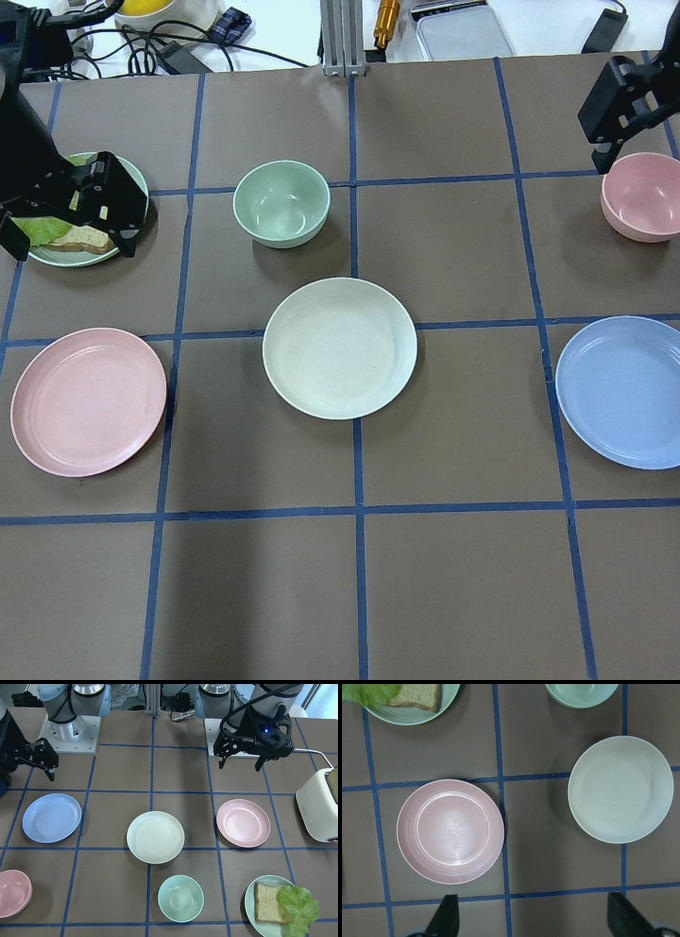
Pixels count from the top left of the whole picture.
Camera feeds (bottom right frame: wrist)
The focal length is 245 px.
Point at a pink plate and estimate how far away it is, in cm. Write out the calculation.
Position in the image: (450, 831)
Edge pixels: (396, 827), (503, 836)
Size in the image = √((503 - 396)² + (836 - 827)²) = 107 px
Real size ≈ 20.6 cm
Depth = focal length × real size / size in the image = 245 × 20.6 / 107 = 47.2 cm
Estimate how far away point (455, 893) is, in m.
0.505
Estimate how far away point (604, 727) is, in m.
0.472
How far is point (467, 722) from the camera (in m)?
0.464
